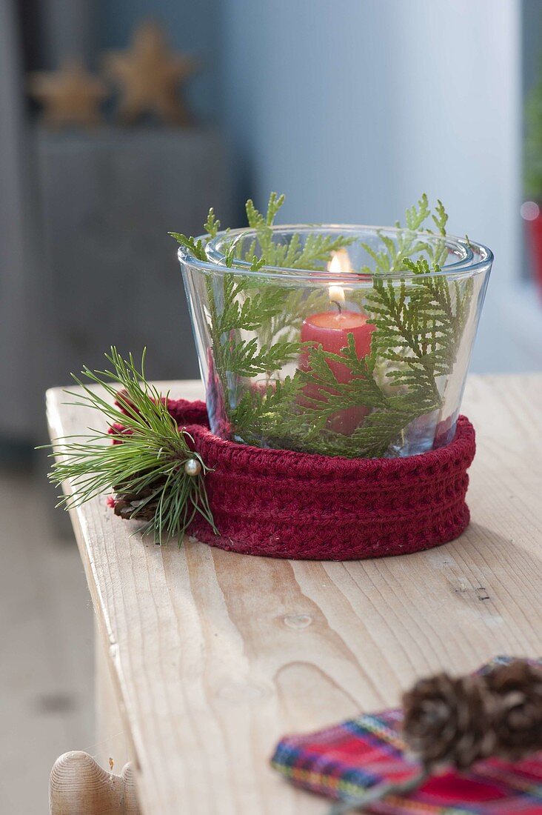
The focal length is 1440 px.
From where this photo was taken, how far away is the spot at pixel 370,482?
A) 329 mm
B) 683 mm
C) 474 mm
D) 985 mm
B) 683 mm
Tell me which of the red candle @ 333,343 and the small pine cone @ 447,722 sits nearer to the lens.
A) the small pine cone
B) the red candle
A) the small pine cone
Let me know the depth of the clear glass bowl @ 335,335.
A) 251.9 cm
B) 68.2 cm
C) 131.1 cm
B) 68.2 cm
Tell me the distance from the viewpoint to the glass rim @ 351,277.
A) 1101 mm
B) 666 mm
B) 666 mm
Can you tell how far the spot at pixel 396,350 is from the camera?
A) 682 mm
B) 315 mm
A) 682 mm
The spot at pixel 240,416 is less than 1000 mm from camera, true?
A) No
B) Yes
B) Yes
